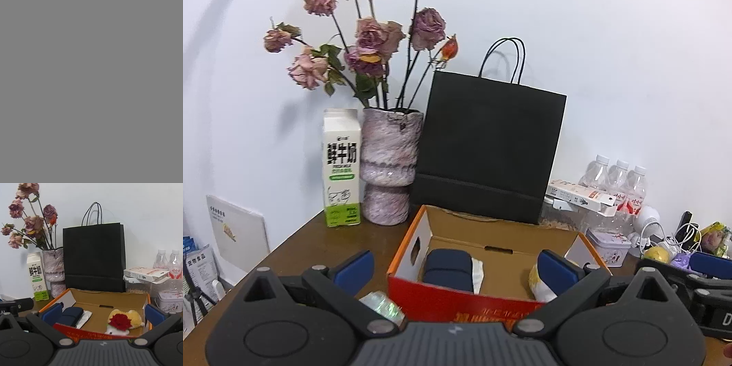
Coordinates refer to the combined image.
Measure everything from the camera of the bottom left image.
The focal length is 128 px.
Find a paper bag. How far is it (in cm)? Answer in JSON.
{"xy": [94, 257], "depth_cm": 47.7}
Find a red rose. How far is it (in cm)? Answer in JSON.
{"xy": [120, 321], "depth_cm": 30.0}
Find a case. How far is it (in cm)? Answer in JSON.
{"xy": [71, 314], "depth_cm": 39.2}
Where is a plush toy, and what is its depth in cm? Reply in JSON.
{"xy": [134, 318], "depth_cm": 35.1}
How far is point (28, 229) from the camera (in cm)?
41.2
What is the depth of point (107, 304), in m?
0.50
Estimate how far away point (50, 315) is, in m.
0.10
